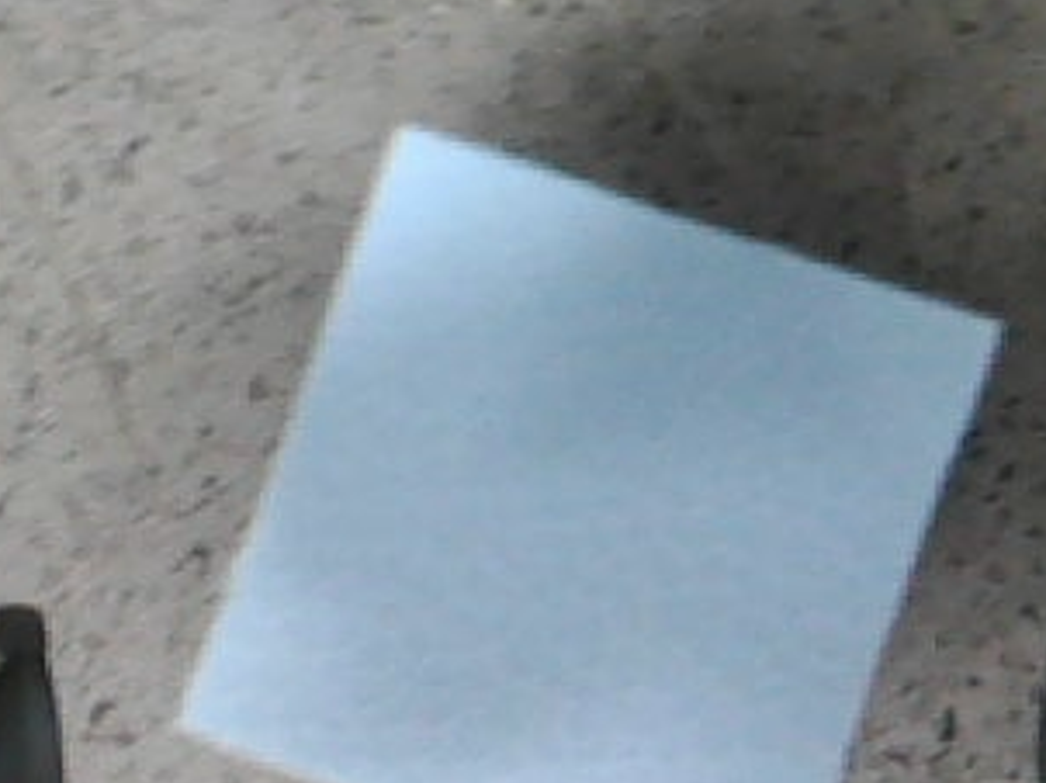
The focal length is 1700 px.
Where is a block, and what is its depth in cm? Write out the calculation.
Pixel: (580, 549)
Edge pixels: (285, 436), (880, 644)
Size in pixels = √((880 - 285)² + (644 - 436)²) = 630 px
True size ≈ 5.8 cm
Distance from the camera = focal length · true size / size in pixels = 1700 · 5.8 / 630 = 15.7 cm
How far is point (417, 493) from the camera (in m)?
0.159
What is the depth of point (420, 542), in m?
0.158
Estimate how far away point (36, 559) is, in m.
0.226
